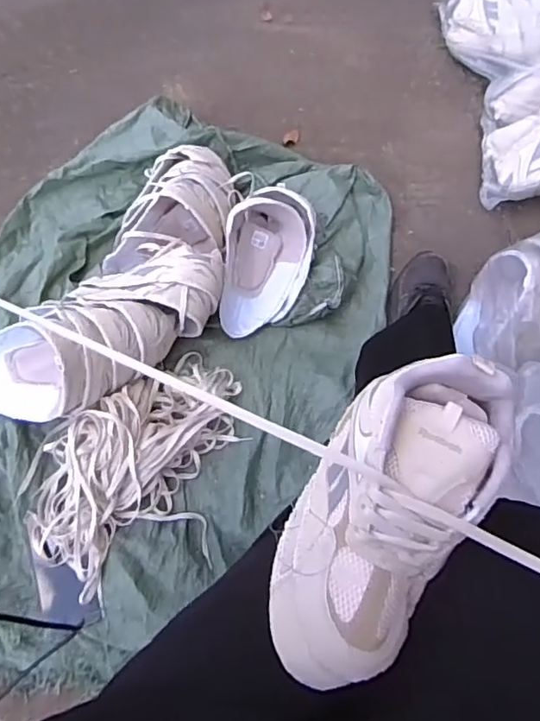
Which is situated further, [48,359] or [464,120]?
[464,120]

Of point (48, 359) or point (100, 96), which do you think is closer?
point (48, 359)

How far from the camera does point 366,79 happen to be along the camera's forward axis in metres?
1.146

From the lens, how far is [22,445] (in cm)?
83.4

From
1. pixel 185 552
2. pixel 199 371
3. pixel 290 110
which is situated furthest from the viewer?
pixel 290 110

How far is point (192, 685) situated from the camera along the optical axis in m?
0.442

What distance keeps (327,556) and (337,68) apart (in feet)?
3.582

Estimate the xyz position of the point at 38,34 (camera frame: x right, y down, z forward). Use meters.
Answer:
(-0.514, -0.724, 1.140)

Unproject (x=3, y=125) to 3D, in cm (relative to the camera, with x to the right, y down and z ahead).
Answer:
(-54.3, -48.1, 107.0)

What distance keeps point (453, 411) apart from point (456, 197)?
0.779 m

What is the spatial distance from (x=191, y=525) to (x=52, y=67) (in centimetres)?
98.0

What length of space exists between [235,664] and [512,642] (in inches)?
7.86

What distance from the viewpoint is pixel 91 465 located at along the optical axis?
786 millimetres

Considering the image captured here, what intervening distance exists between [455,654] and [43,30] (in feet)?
4.429

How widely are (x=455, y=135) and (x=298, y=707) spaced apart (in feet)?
3.463

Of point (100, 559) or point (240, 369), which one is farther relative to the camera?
point (240, 369)

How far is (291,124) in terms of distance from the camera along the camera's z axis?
3.592ft

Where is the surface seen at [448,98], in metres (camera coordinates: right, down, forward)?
(0.386, -0.569, 1.138)

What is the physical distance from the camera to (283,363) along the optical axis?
90.9cm

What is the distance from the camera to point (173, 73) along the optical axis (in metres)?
1.122

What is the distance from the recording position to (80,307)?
780mm

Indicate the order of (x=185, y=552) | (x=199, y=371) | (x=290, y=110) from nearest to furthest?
(x=185, y=552), (x=199, y=371), (x=290, y=110)

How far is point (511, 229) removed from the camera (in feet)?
3.369
